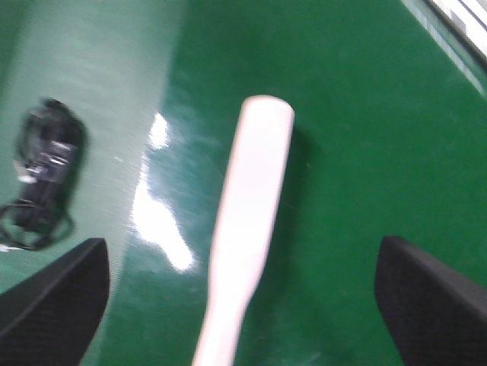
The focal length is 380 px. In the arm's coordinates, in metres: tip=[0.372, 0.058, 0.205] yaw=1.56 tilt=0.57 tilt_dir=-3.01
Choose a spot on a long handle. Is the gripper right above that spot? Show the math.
Long handle: at (253, 184)
Spot straight below the gripper: (255, 253)
Offset right in the picture ≈ -0.003 m
Offset up in the picture ≈ 0.048 m
Picture right, in the arm's axes = (cos(yaw), sin(yaw)) = (cos(1.56), sin(1.56)) = (0.011, 1.000)
Picture up, in the arm's axes = (-sin(yaw), cos(yaw)) = (-1.000, 0.011)
Move = offset right × picture right + offset up × picture up = -0.003 × (0.011, 1.000) + 0.048 × (-1.000, 0.011) = (-0.048, -0.002) m
Goal = tip + move = (0.372, 0.058) + (-0.048, -0.002) = (0.324, 0.056) m
Distance to move = √((-0.048)² + (-0.002)²) = 0.048 m
Lined up (within 0.02 m)? 0.048 ≥ 0.02, so no
